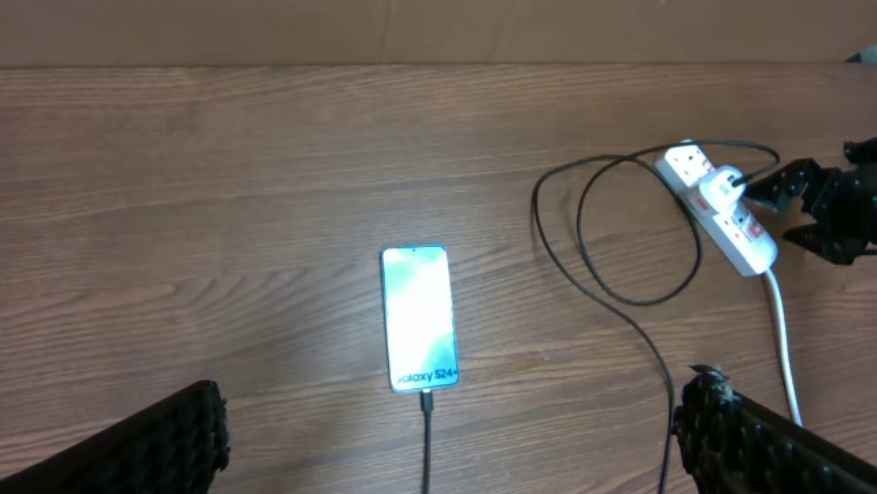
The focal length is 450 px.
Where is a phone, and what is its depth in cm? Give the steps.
Location: (418, 308)
Endpoints: (413, 245), (426, 389)
Apparent size = sqrt((426 - 413)^2 + (389 - 245)^2) = 145 px
Real size ≈ 15.9 cm
Distance from the camera = focal length * real size / apparent size = 450 * 15.9 / 145 = 49.3 cm
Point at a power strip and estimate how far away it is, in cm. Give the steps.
Location: (699, 183)
Endpoints: (678, 147), (772, 263)
Apparent size = sqrt((772 - 678)^2 + (263 - 147)^2) = 149 px
Real size ≈ 20.2 cm
Distance from the camera = focal length * real size / apparent size = 450 * 20.2 / 149 = 61.0 cm
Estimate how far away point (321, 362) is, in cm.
46.9
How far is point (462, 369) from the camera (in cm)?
50.0
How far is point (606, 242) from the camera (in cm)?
58.1
